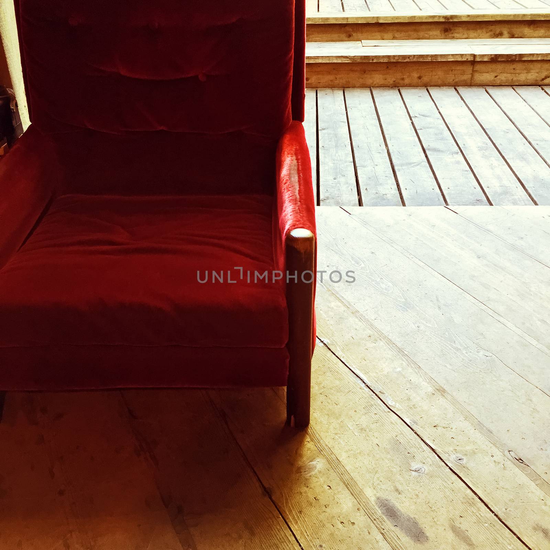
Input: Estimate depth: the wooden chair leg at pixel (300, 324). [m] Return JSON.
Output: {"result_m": 2.147}
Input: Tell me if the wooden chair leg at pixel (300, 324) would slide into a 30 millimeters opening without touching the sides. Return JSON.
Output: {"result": false}
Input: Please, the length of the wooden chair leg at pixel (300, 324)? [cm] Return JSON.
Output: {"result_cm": 50.0}
